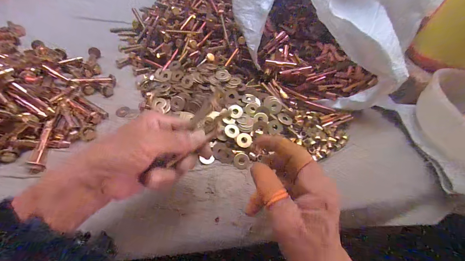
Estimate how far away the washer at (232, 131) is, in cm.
30.9
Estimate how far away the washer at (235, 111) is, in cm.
32.2
